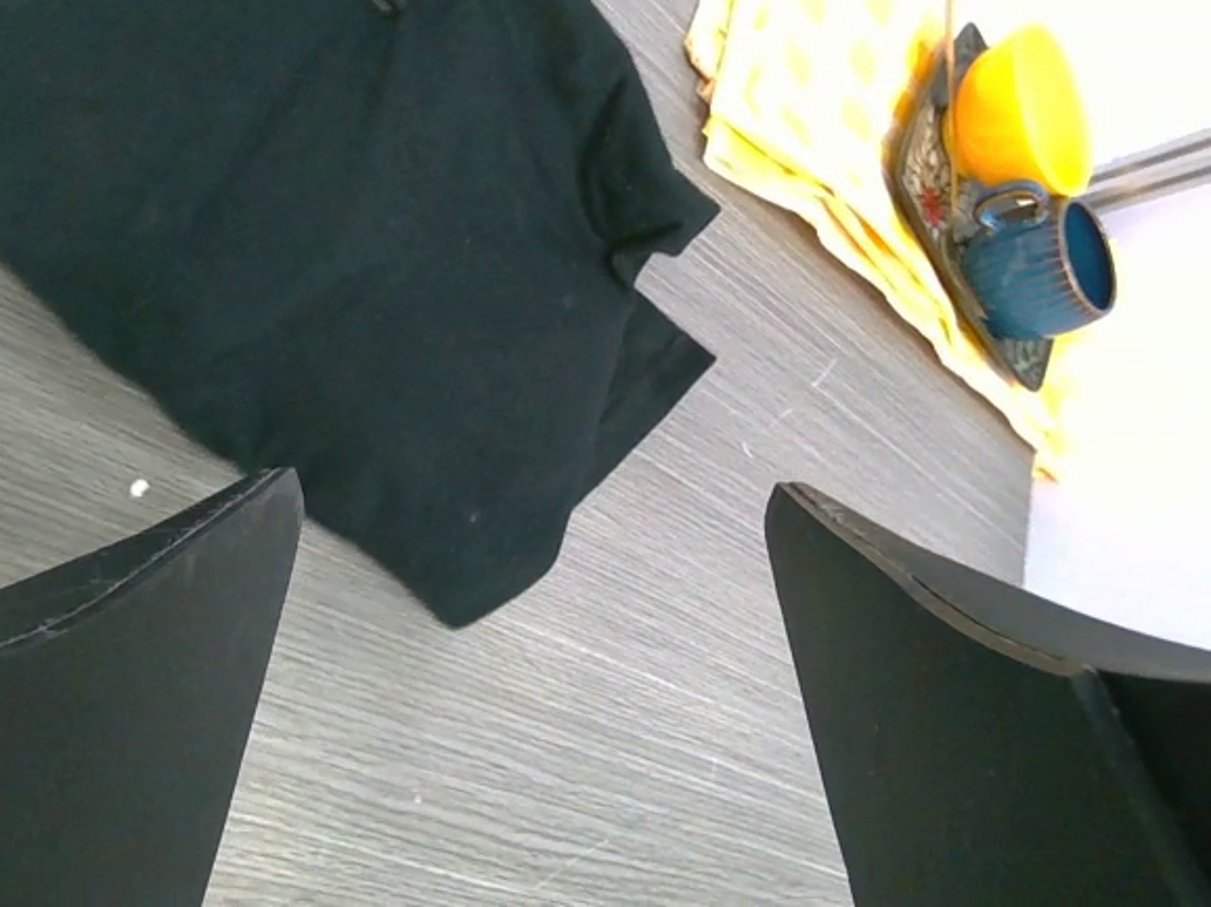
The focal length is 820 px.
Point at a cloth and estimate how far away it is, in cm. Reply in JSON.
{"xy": [813, 38], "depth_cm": 46.2}
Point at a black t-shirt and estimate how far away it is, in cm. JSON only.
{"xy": [357, 231], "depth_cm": 27.0}
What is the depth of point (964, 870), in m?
0.083
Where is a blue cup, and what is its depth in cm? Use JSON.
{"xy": [1036, 262], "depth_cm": 47.8}
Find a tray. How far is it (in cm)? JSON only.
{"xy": [920, 168], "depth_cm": 48.9}
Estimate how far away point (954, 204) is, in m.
0.507
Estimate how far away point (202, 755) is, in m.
0.110
